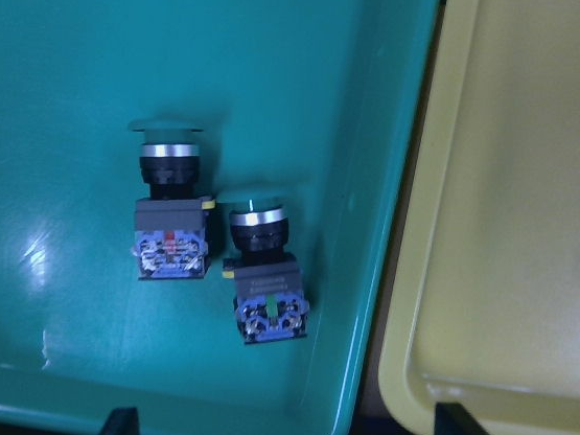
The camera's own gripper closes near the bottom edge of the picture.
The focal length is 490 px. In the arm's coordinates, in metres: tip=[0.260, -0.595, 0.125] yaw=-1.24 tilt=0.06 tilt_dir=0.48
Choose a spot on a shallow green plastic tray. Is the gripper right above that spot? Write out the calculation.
Shallow green plastic tray: pixel (40, 332)
Going straight down, the gripper lands at: (272, 342)
Gap right in the image ≈ -0.134 m
Gap up in the image ≈ 0.001 m
Image right, in the arm's axes = (cos(yaw), sin(yaw)) = (cos(-1.24), sin(-1.24)) = (0.325, -0.946)
Image up, in the arm's axes = (-sin(yaw), cos(yaw)) = (0.946, 0.325)
Move = gap right · image right + gap up · image up = -0.134 · (0.325, -0.946) + 0.001 · (0.946, 0.325) = (-0.043, 0.127) m
Goal = tip + move = (0.260, -0.595) + (-0.043, 0.127) = (0.217, -0.468) m
Distance to move = √((-0.043)² + 0.127²) = 0.134 m
Lined up (within 0.02 m)? 0.134 ≥ 0.02, so no
